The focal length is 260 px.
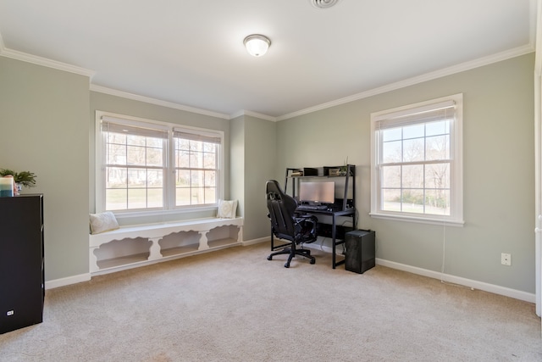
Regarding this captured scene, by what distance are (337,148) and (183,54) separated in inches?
101

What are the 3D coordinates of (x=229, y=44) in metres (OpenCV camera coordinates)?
(-0.40, -1.29, 2.43)

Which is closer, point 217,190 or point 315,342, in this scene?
point 315,342

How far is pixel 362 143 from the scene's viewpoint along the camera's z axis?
3.77 metres

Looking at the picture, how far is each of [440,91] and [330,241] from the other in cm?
257

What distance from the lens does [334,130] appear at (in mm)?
4129

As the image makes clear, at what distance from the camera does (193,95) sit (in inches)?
151

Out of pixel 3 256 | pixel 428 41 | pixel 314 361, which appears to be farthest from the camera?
pixel 428 41

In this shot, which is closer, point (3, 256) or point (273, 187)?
point (3, 256)

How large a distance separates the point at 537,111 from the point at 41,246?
4342 millimetres

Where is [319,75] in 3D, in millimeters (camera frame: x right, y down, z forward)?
(590, -1283, 3117)

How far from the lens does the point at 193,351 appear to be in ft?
5.79

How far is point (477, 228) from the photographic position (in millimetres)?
2771

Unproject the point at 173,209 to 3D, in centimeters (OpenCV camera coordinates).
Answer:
(-161, 47, 423)

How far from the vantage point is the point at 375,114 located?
3596mm

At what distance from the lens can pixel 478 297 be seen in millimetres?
2564

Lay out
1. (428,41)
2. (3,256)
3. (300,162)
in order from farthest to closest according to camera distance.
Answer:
(300,162), (428,41), (3,256)

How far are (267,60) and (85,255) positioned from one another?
302 centimetres

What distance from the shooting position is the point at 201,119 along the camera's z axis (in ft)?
15.1

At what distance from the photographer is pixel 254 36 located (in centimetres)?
227

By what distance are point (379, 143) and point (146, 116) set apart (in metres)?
3.48

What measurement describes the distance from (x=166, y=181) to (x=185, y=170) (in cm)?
36

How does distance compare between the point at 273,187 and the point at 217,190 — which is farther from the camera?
the point at 217,190
